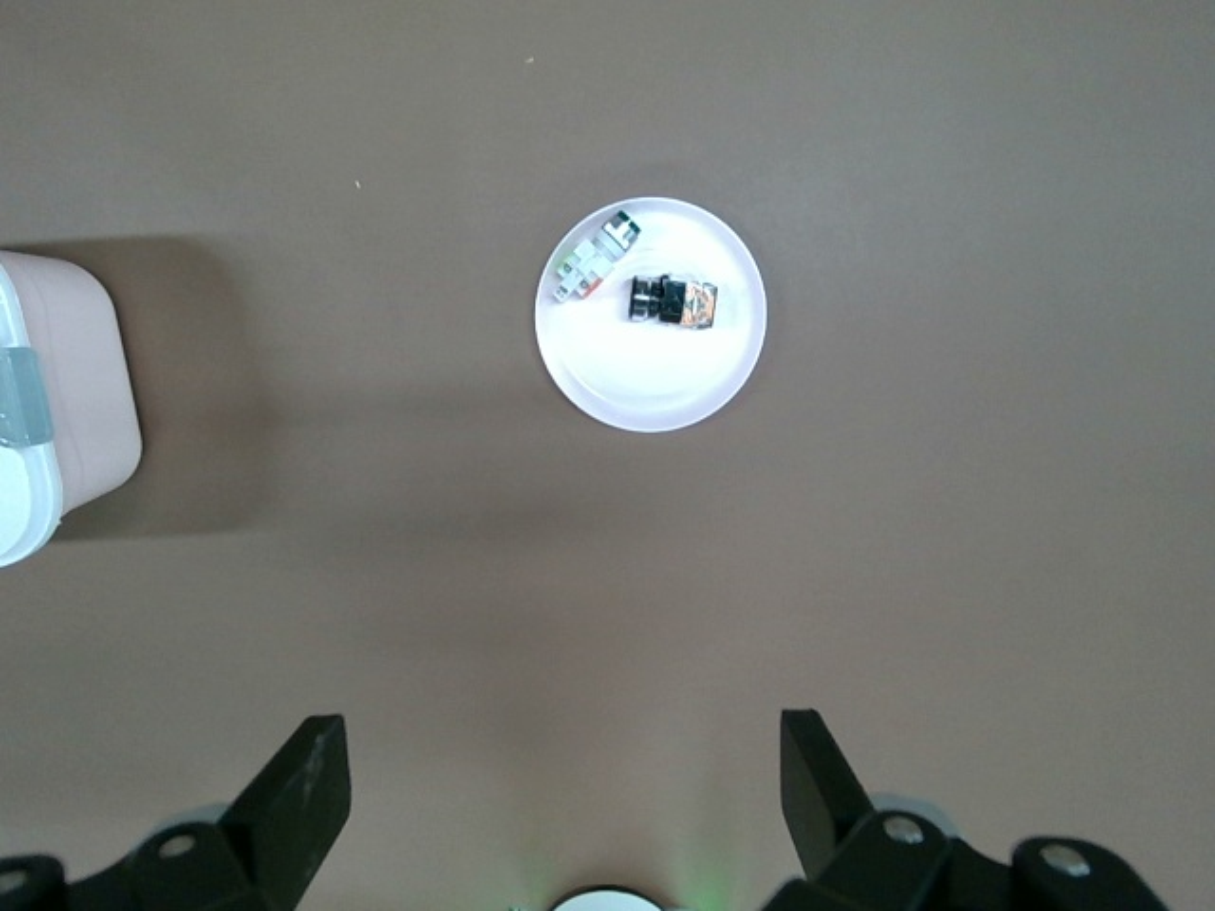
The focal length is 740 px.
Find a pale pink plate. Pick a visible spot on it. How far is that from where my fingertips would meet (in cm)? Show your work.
Where the fingertips would meet: at (563, 725), depth ≈ 16.4 cm
Pale pink plate: at (652, 391), depth ≈ 61.4 cm
Forward = object depth − fingertip depth = 61.4 − 16.4 = 45.0 cm
Right of the fingertips ≈ 4.4 cm
Down from the fingertips ≈ -11.5 cm
Total distance = √(forward² + right² + down²) = √(45.0² + 4.4² + (-11.5)²) = 46.7 cm
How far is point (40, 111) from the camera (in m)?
0.587
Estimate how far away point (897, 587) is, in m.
0.644
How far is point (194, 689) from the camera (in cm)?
69.7
